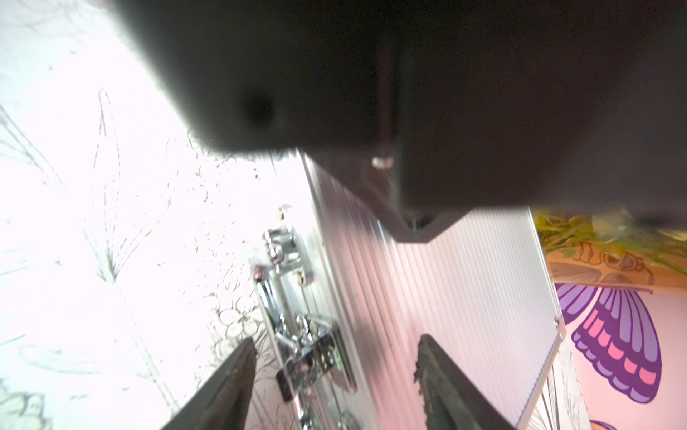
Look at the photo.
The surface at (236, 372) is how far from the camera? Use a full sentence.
In camera coordinates, the surface at (236, 372) has a depth of 0.075 m.
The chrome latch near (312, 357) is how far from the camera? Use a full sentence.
In camera coordinates, the chrome latch near (312, 357) has a depth of 0.105 m.
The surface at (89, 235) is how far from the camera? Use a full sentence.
In camera coordinates, the surface at (89, 235) has a depth of 0.105 m.
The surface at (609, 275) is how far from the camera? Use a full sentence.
In camera coordinates, the surface at (609, 275) has a depth of 0.267 m.
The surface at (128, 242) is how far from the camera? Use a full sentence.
In camera coordinates, the surface at (128, 242) has a depth of 0.111 m.
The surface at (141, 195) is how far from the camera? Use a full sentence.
In camera coordinates, the surface at (141, 195) has a depth of 0.117 m.
